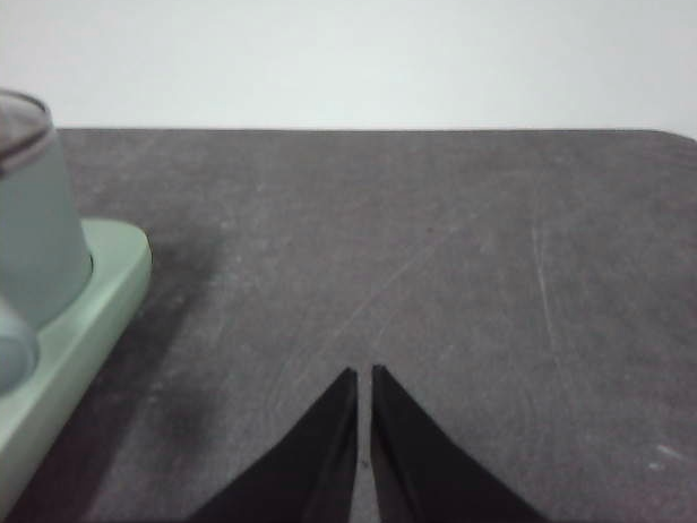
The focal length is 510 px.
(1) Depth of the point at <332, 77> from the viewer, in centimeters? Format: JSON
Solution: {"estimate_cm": 66.7}
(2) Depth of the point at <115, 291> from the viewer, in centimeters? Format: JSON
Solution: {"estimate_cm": 29.2}
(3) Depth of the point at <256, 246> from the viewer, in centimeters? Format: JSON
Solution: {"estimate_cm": 43.7}
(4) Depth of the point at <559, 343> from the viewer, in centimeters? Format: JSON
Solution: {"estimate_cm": 32.8}
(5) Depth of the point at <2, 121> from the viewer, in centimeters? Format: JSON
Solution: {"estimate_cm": 28.0}
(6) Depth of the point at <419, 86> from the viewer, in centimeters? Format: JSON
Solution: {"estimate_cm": 66.9}
